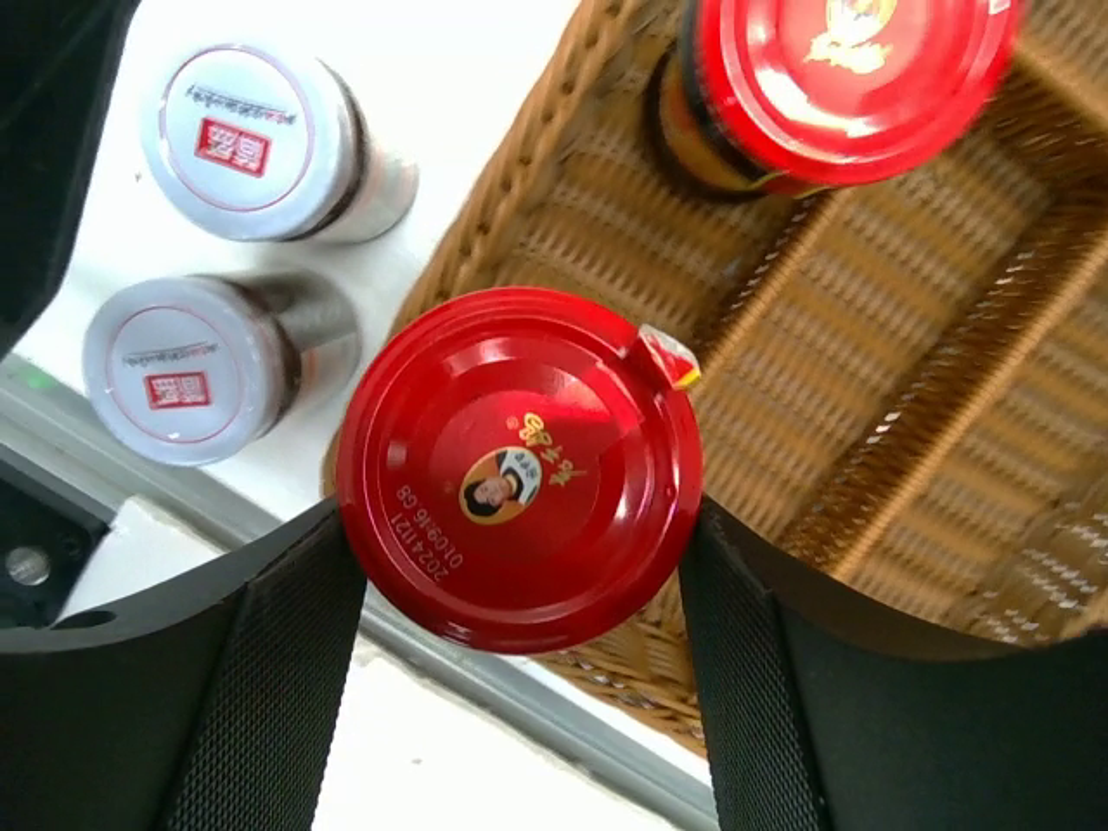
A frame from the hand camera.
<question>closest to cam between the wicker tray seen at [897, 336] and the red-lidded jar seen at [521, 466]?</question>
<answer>red-lidded jar</answer>
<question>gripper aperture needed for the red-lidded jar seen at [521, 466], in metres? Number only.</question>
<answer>0.065</answer>
